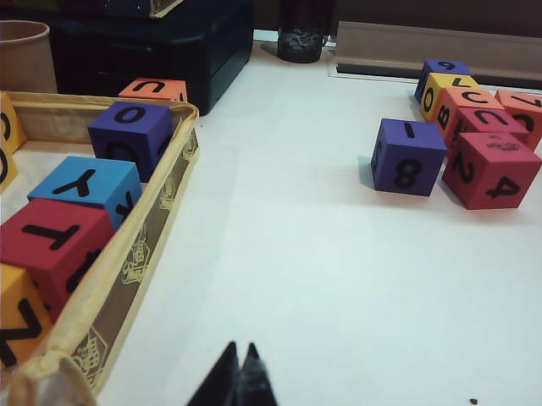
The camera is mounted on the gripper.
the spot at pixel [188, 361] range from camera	216 millimetres.
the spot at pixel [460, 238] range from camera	311 millimetres.
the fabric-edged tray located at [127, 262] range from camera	229 millimetres.
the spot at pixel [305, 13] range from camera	592 millimetres.
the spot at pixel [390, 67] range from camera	642 millimetres.
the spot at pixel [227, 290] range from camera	256 millimetres.
